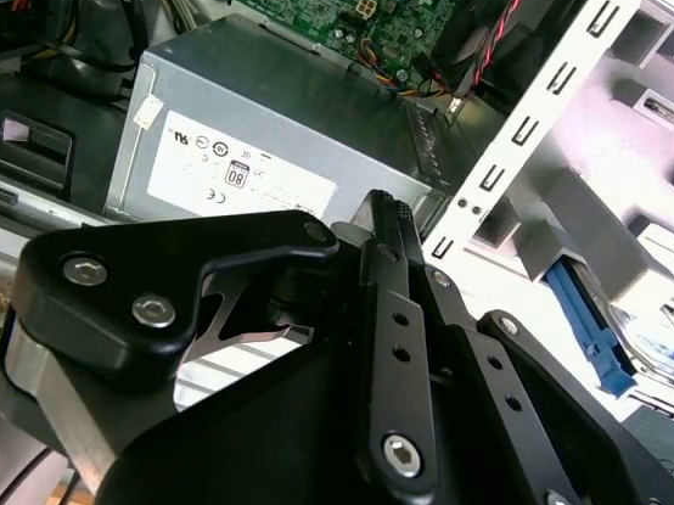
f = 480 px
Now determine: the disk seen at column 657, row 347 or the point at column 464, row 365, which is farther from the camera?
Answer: The disk seen at column 657, row 347 is further.
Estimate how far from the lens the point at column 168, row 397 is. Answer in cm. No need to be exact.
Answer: Somewhere near 8 cm.
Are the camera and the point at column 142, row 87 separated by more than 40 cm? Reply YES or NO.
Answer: NO
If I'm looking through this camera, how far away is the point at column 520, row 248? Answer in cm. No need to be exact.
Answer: Looks like 40 cm.
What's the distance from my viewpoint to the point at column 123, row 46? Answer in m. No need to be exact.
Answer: That's 0.33 m.
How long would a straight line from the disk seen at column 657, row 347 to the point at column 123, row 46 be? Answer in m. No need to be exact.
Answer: The distance is about 0.41 m.
